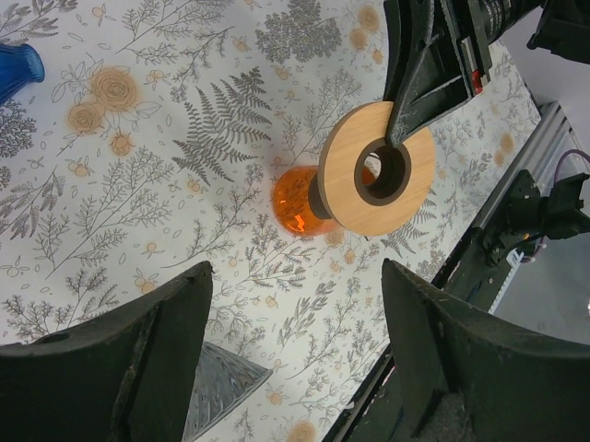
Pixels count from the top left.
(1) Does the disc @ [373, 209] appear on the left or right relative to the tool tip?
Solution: Right
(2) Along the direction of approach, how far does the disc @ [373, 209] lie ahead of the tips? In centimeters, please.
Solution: 13.9 centimeters
